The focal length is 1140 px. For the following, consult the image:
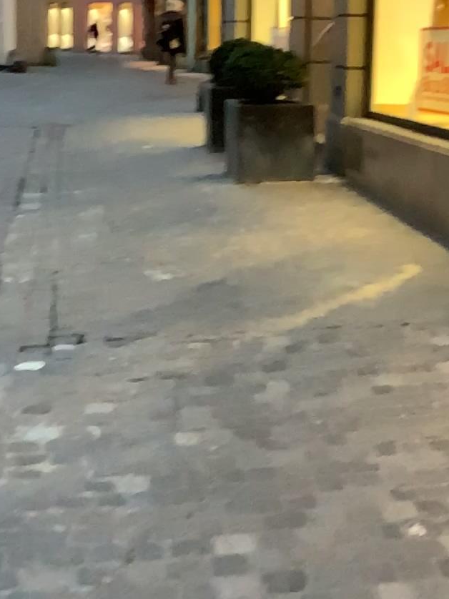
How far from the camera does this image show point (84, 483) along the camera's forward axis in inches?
126

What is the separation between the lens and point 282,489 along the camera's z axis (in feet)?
10.3

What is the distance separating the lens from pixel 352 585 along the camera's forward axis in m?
2.63

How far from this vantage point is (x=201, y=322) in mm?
4708

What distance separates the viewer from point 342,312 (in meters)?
4.84
